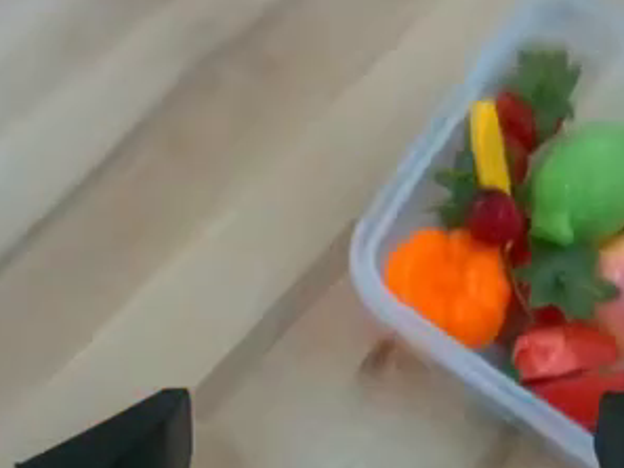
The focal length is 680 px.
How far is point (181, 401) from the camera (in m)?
0.103
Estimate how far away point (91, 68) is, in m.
0.300
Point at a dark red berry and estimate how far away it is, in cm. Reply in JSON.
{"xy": [513, 112], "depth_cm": 28.7}
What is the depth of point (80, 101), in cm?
29.5
